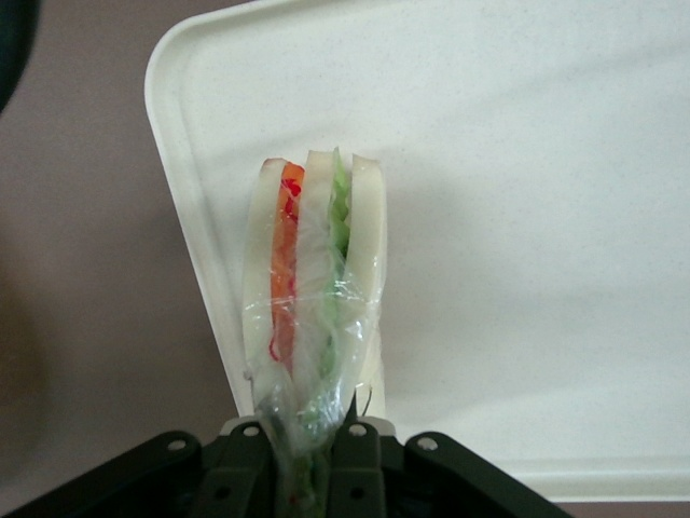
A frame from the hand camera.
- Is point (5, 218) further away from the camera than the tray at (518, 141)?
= yes
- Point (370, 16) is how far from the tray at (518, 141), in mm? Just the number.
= 83
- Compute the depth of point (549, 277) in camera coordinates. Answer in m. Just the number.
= 0.202
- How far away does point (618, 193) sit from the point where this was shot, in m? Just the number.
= 0.185
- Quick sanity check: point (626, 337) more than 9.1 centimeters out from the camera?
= yes
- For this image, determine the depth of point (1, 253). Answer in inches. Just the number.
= 9.6
